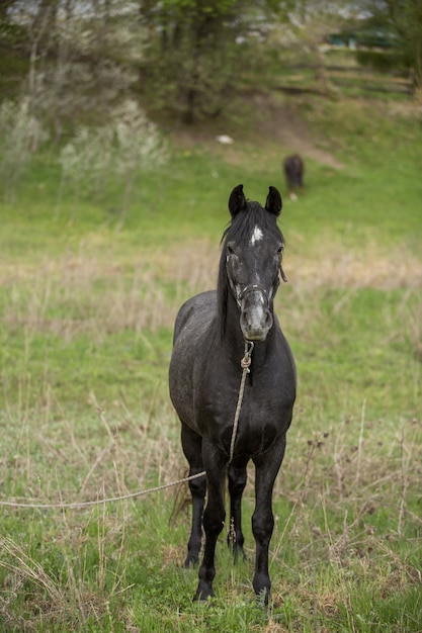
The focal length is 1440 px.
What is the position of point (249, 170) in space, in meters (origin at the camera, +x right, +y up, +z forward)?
(1.68, 6.38, 62.59)

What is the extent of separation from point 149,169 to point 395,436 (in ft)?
137

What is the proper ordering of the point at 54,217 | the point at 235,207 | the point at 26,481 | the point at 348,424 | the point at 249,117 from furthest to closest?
the point at 249,117 > the point at 54,217 > the point at 348,424 > the point at 26,481 > the point at 235,207

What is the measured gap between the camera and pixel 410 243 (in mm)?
42625

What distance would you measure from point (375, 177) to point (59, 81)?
19.9 metres

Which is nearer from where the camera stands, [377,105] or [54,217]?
[54,217]

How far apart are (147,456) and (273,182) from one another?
4812cm

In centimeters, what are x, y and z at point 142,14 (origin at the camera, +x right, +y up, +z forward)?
(-100, 439, 2084)

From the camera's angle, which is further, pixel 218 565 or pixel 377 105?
pixel 377 105

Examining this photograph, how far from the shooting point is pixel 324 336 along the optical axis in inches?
969

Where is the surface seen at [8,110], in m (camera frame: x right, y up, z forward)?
(-6.49, 6.60, 46.03)

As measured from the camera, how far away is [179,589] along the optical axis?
8.73 meters

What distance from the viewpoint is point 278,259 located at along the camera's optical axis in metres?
7.68

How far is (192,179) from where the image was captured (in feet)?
198

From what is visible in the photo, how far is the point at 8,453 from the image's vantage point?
42.0 ft

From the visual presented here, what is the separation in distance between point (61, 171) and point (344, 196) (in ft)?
38.6

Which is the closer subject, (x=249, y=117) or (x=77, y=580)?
(x=77, y=580)

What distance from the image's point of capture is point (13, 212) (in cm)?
4972

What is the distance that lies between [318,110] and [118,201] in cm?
2476

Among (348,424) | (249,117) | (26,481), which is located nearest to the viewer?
(26,481)

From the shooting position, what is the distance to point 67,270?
1068 inches

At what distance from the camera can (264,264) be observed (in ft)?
24.6

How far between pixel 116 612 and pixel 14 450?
5.31 m
